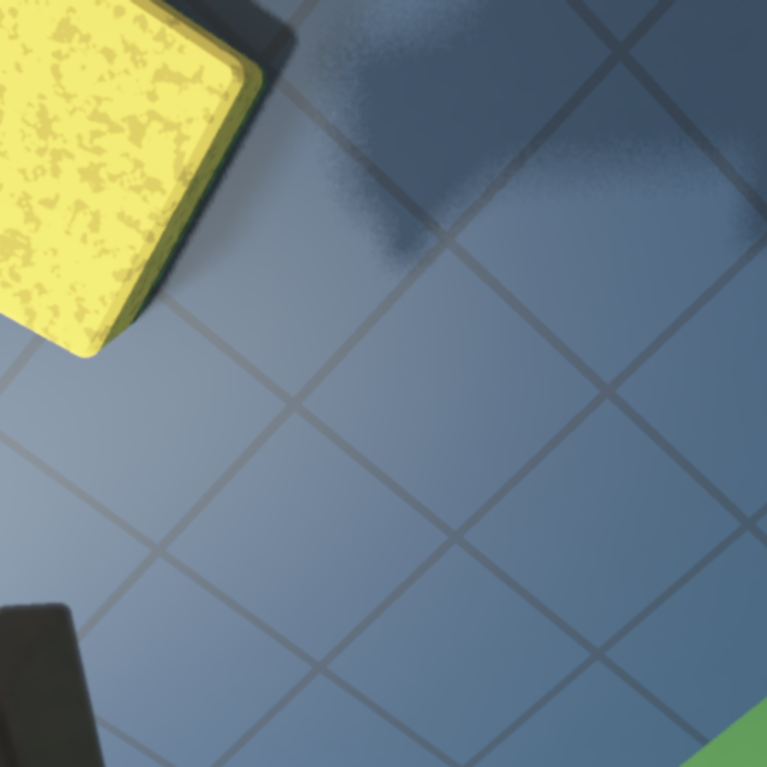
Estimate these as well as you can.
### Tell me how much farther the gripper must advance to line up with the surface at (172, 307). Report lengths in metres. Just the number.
0.138

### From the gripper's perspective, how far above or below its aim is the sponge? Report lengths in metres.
0.051 up

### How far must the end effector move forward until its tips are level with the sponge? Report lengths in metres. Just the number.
0.105

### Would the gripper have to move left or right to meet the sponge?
left

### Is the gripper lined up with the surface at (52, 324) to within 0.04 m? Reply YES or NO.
NO

